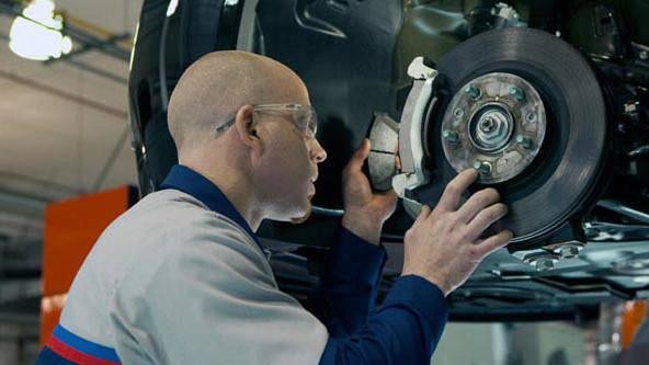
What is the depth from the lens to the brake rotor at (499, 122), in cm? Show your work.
Opposite edges: (514, 27), (514, 244)
True size across the view ≈ 29.3 cm
Size in pixels = 244 - 27 = 217 px
Focal length ≈ 1000 px
Depth = focal length · true size / size in pixels = 1000 · 29.3 / 217 = 135.0 cm
